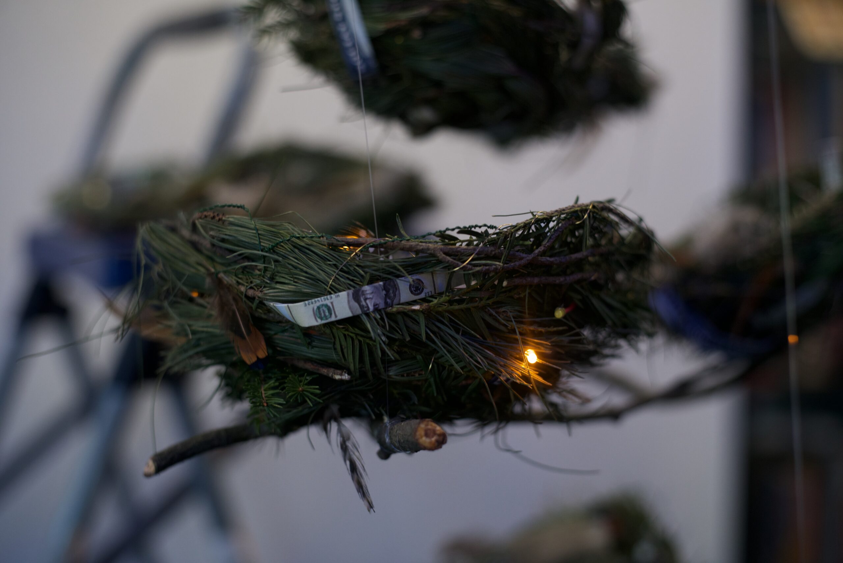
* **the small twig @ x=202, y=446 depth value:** 25.5 in.
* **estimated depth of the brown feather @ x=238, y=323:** 24.6 in.
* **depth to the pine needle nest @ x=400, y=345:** 23.2 in.
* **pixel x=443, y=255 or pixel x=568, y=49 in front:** Pixel x=443, y=255.
